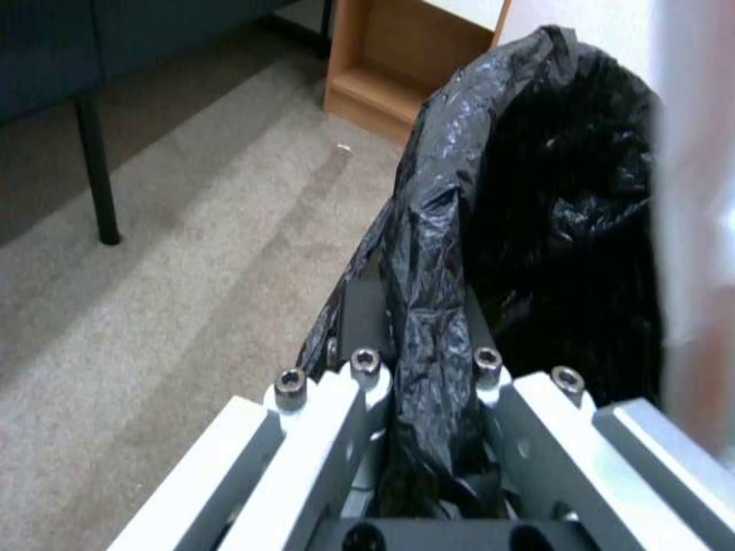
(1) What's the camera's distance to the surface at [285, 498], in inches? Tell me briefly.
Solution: It's roughly 2.5 in from the lens.
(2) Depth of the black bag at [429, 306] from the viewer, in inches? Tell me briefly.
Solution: 3.9 in, roughly.
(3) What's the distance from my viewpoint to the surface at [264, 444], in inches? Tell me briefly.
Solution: It's 3.2 in away.
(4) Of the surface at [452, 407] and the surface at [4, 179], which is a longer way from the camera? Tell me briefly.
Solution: The more distant is the surface at [4, 179].
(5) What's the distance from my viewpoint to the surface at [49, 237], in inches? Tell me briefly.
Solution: It's roughly 21.6 in from the lens.
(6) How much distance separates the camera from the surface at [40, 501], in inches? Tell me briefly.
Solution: Depth: 13.9 in.
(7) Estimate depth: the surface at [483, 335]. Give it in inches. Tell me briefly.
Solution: 4.0 in from the camera.
